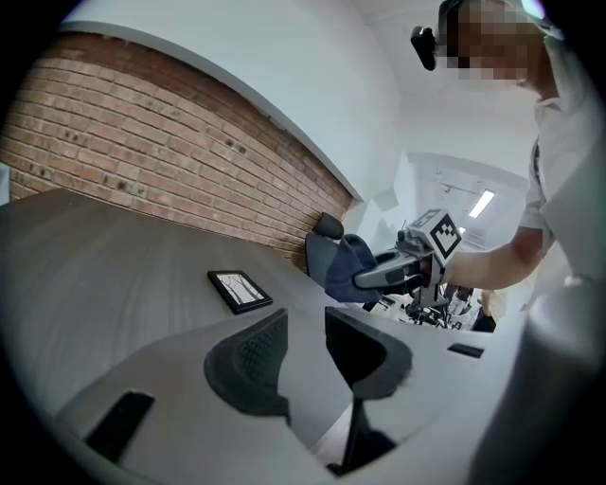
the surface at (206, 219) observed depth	0.622 m
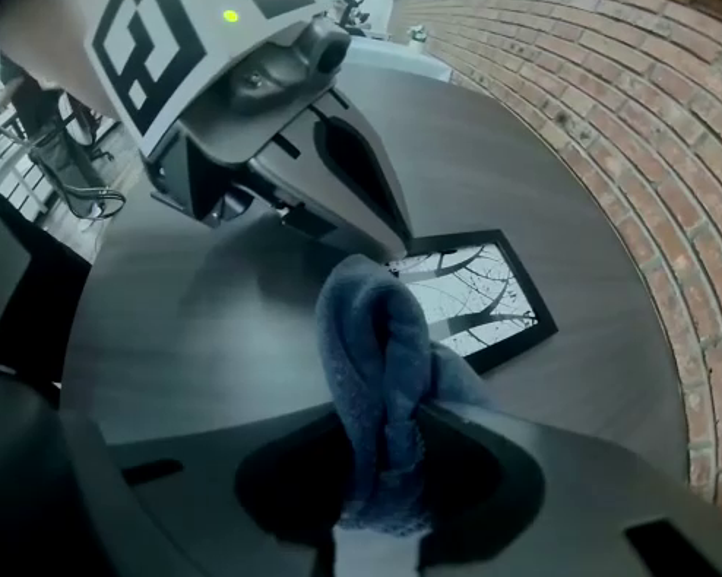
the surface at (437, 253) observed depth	0.176 m
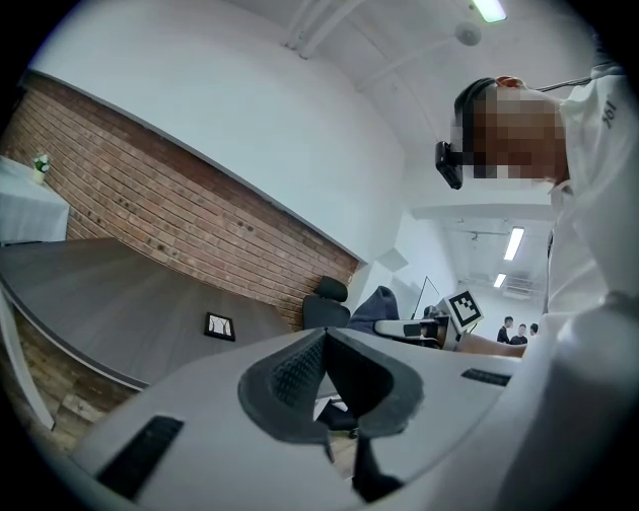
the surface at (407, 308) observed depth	2.053 m
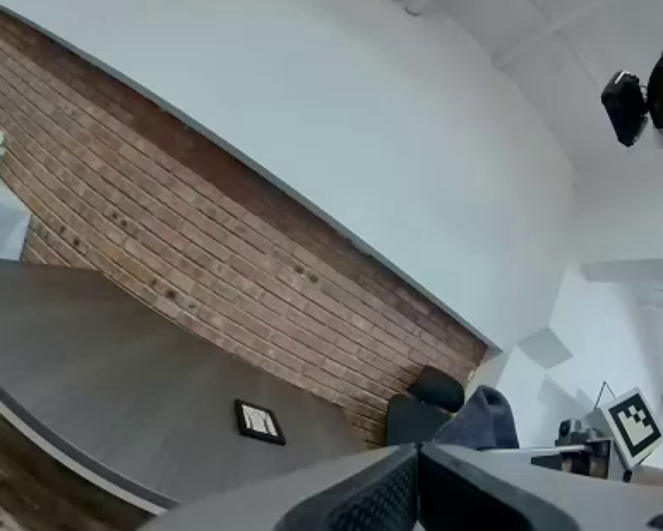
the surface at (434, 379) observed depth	1.113 m
